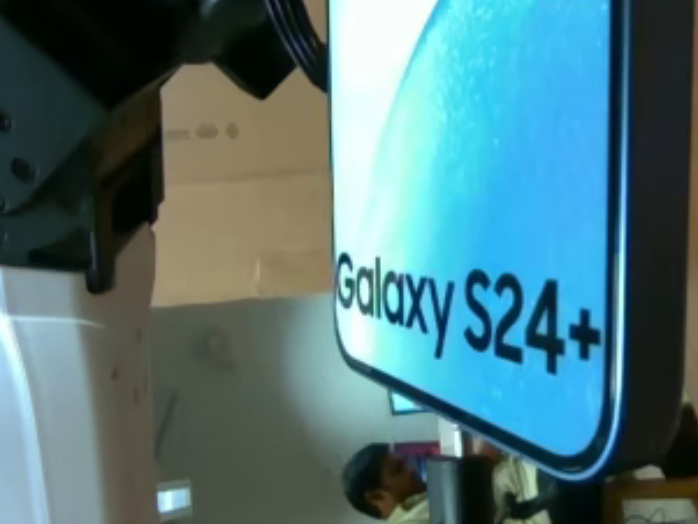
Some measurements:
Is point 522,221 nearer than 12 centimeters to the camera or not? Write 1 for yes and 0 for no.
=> 1
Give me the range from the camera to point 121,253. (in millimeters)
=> Roughly 269 millimeters
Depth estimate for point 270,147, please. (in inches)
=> Roughly 32.2 inches
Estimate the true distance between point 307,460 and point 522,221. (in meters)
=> Roughly 4.343 meters
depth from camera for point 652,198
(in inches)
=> Roughly 2.3 inches
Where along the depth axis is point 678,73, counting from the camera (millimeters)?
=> Roughly 60 millimeters
